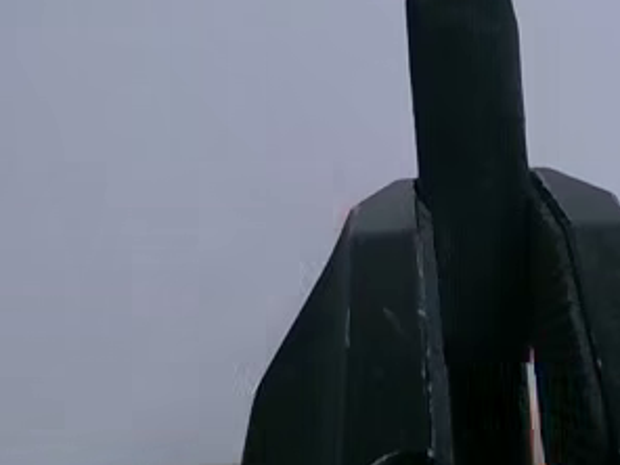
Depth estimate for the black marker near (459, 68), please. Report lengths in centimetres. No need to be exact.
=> 9 cm.
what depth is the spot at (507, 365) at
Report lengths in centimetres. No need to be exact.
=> 9 cm.
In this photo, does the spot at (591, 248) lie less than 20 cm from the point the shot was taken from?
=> Yes.
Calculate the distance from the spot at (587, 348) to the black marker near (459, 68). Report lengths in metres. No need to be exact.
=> 0.04 m.
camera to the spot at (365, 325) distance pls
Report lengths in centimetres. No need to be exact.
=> 7 cm.
